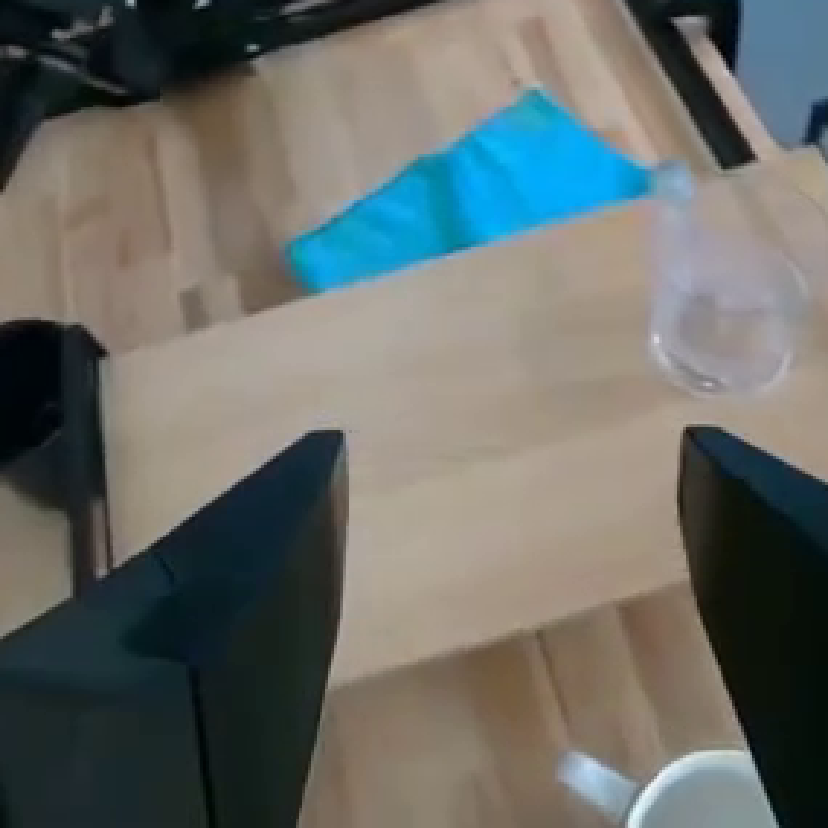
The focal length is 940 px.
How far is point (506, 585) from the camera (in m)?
0.409
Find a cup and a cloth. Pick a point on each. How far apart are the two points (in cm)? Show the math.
Cup: pixel (745, 242), depth ≈ 47.9 cm
Cloth: pixel (530, 169), depth ≈ 70.4 cm
Offset across the image ≈ 11.2 cm
Depth offset = 70.4 - 47.9 = 22.5 cm
Distance = √(offset across the image² + depth offset²) = √(11.2² + 22.5²) = 25.1 cm
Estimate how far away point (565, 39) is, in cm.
77.5
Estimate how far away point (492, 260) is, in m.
0.500
